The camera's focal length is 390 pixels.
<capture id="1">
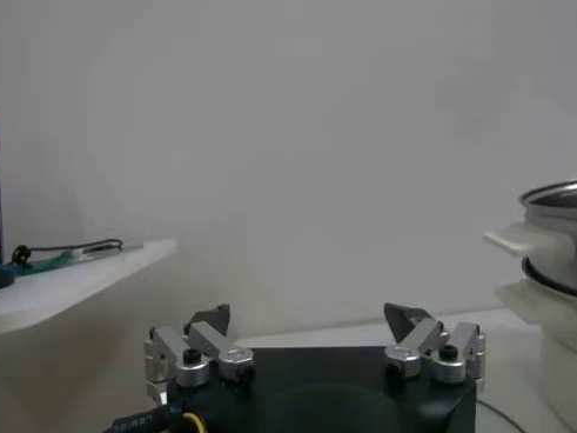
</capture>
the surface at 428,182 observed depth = 65cm
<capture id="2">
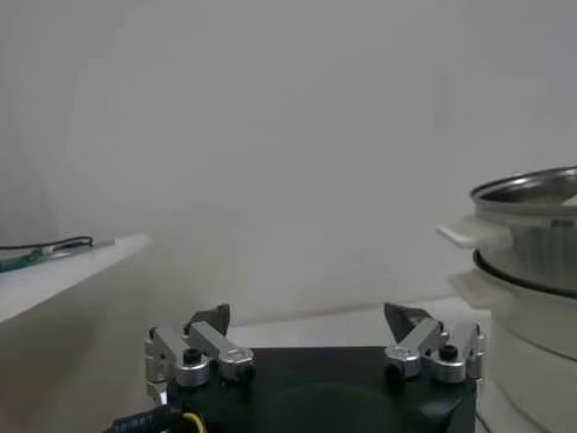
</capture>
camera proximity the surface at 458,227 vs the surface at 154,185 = the surface at 458,227
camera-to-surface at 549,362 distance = 33cm
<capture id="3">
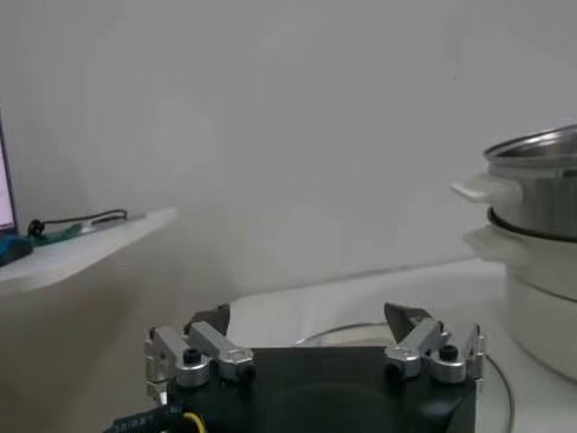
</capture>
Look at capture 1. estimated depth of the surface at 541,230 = 34cm
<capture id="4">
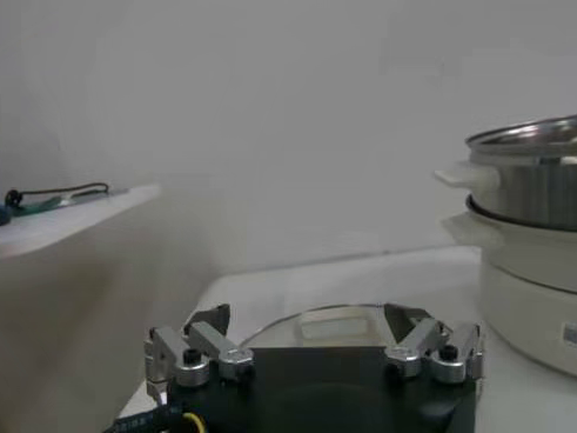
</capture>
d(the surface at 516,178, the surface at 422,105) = 37cm
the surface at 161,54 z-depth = 70cm
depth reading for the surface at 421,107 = 68cm
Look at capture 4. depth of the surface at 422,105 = 68cm
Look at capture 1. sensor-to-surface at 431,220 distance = 66cm
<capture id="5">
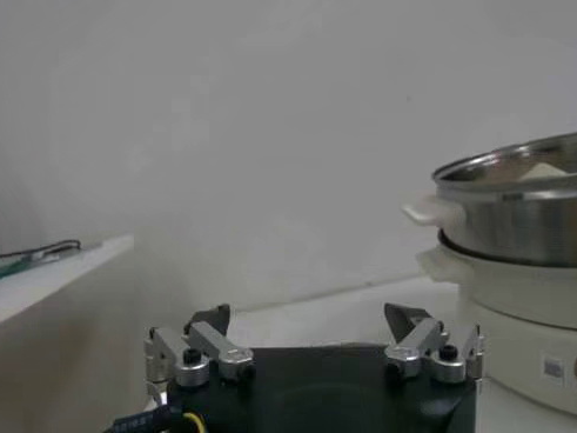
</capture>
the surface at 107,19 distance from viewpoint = 68cm
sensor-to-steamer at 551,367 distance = 33cm
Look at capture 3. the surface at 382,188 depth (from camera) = 71cm
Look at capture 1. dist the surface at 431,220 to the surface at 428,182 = 6cm
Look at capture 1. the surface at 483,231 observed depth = 65cm
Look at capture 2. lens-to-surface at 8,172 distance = 73cm
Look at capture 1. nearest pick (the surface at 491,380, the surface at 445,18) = the surface at 491,380
